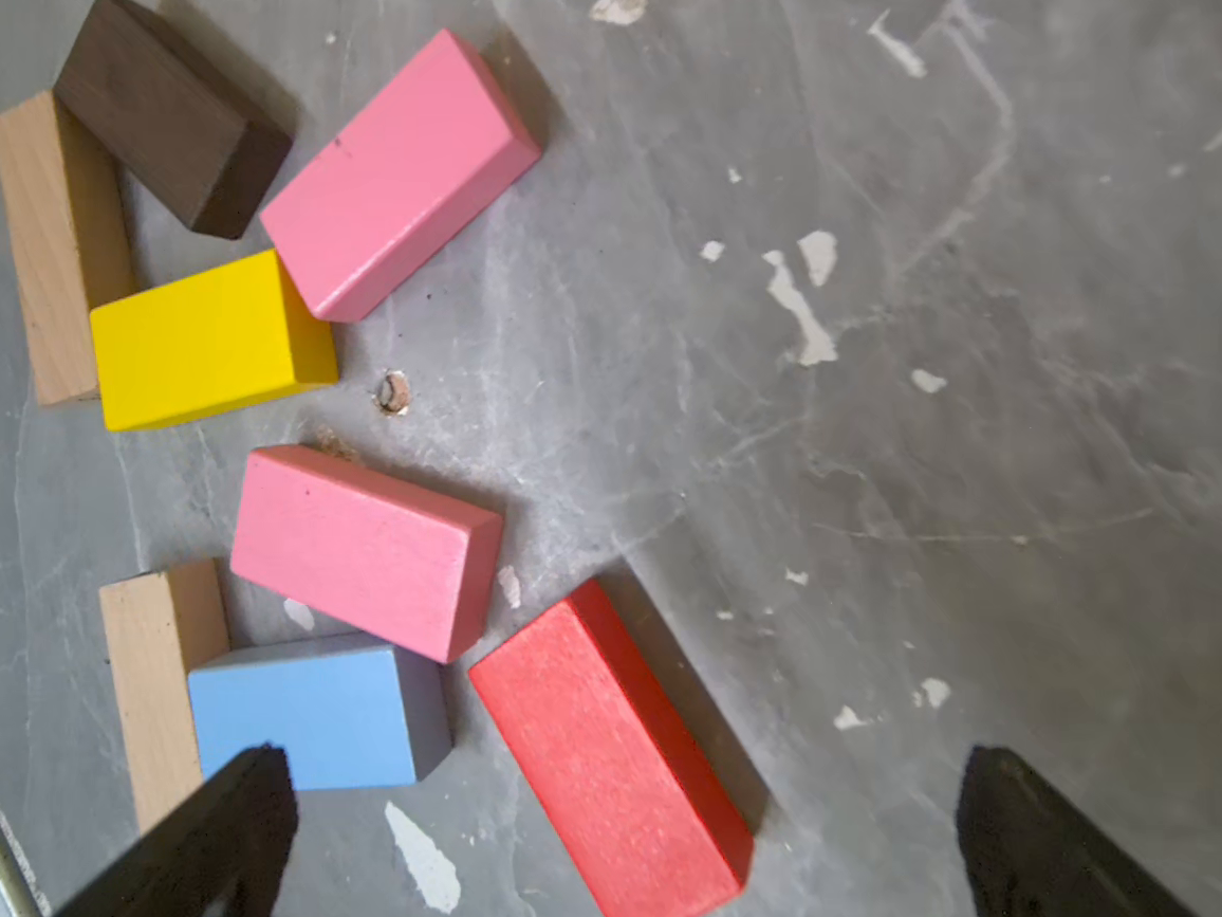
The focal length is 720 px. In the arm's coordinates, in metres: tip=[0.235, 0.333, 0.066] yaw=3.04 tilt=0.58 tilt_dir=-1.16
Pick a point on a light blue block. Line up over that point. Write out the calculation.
Light blue block: pixel (345, 700)
Spot straight below the gripper: (699, 644)
Offset right in the picture ≈ -0.079 m
Offset up in the picture ≈ -0.016 m
Picture right, in the arm's axes = (cos(yaw), sin(yaw)) = (cos(3.04), sin(3.04)) = (-0.995, 0.101)
Picture up, in the arm's axes = (-sin(yaw), cos(yaw)) = (-0.101, -0.995)
Move = offset right × picture right + offset up × picture up = -0.079 × (-0.995, 0.101) + (-0.016) × (-0.101, -0.995) = (0.080, 0.008) m
Target = tip + move = (0.235, 0.333) + (0.080, 0.008) = (0.315, 0.341) m
Distance to move = √(0.080² + 0.008²) = 0.080 m
Lined up before moving (within 0.02 m)? 0.080 ≥ 0.02, so no
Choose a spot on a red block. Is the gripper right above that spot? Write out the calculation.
Red block: pixel (612, 762)
Spot straight below the gripper: (699, 644)
Offset right in the picture ≈ -0.015 m
Offset up in the picture ≈ -0.020 m
Picture right, in the arm's axes = (cos(yaw), sin(yaw)) = (cos(3.04), sin(3.04)) = (-0.995, 0.101)
Picture up, in the arm's axes = (-sin(yaw), cos(yaw)) = (-0.101, -0.995)
Move = offset right × picture right + offset up × picture up = -0.015 × (-0.995, 0.101) + (-0.020) × (-0.101, -0.995) = (0.017, 0.018) m
Target = tip + move = (0.235, 0.333) + (0.017, 0.018) = (0.252, 0.351) m
Distance to move = √(0.017² + 0.018²) = 0.025 m
Lined up (within 0.02 m)? 0.025 ≥ 0.02, so no
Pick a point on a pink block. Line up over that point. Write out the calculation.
Pink block: pixel (436, 145)
Spot straight below the gripper: (699, 644)
Offset right in the picture ≈ -0.053 m
Offset up in the picture ≈ 0.099 m
Picture right, in the arm's axes = (cos(yaw), sin(yaw)) = (cos(3.04), sin(3.04)) = (-0.995, 0.101)
Picture up, in the arm's axes = (-sin(yaw), cos(yaw)) = (-0.101, -0.995)
Move = offset right × picture right + offset up × picture up = -0.053 × (-0.995, 0.101) + 0.099 × (-0.101, -0.995) = (0.043, -0.104) m
Target = tip + move = (0.235, 0.333) + (0.043, -0.104) = (0.278, 0.229) m
Distance to move = √(0.043² + (-0.104)²) = 0.113 m
Lined up before moving (within 0.02 m)? 0.113 ≥ 0.02, so no
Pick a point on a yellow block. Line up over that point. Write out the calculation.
Yellow block: pixel (218, 343)
Spot straight below the gripper: (699, 644)
Offset right in the picture ≈ -0.115 m
Offset up in the picture ≈ 0.061 m
Picture right, in the arm's axes = (cos(yaw), sin(yaw)) = (cos(3.04), sin(3.04)) = (-0.995, 0.101)
Picture up, in the arm's axes = (-sin(yaw), cos(yaw)) = (-0.101, -0.995)
Move = offset right × picture right + offset up × picture up = -0.115 × (-0.995, 0.101) + 0.061 × (-0.101, -0.995) = (0.108, -0.072) m
Target = tip + move = (0.235, 0.333) + (0.108, -0.072) = (0.343, 0.261) m
Distance to move = √(0.108² + (-0.072)²) = 0.130 m
Lined up before moving (within 0.02 m)? 0.130 ≥ 0.02, so no
